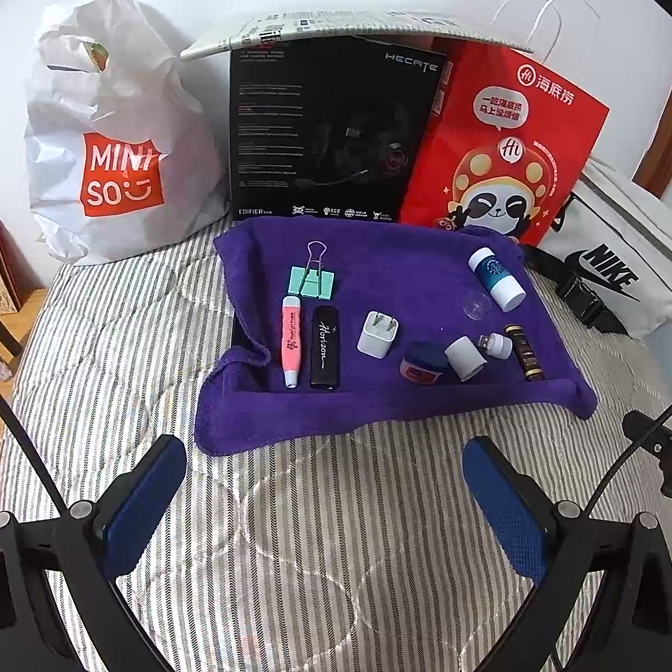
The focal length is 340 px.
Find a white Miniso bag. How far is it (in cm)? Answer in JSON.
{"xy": [113, 145], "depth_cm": 21.0}
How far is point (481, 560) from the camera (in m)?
0.203
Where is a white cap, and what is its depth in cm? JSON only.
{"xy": [465, 358], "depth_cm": 27.6}
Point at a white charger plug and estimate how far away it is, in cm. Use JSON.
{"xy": [377, 335], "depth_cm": 27.3}
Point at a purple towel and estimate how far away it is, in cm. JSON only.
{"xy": [385, 406], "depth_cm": 23.8}
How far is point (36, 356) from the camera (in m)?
0.250
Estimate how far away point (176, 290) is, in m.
0.317
